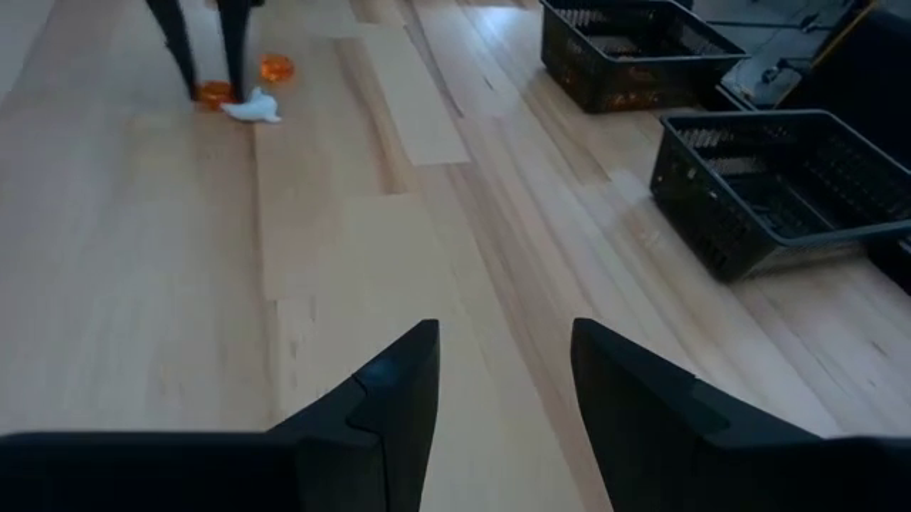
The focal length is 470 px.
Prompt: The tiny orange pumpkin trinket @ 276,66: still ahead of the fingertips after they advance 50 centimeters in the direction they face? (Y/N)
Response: N

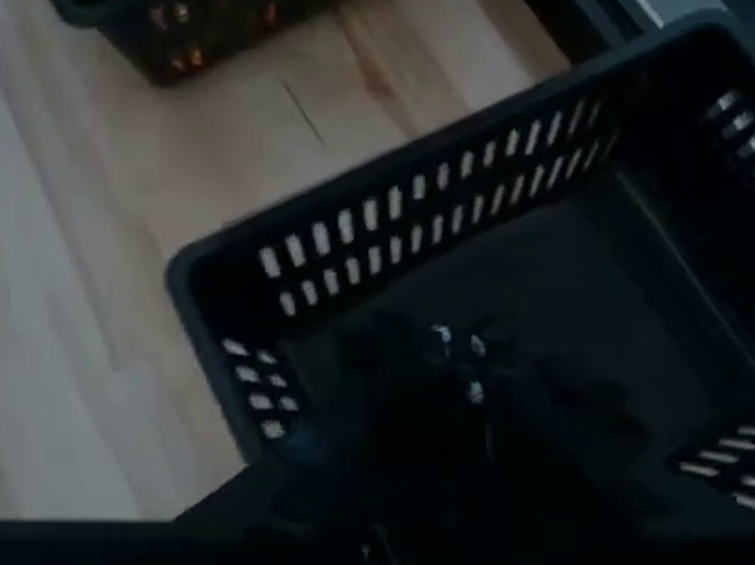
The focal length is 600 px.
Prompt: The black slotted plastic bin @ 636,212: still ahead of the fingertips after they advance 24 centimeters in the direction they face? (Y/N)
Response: N

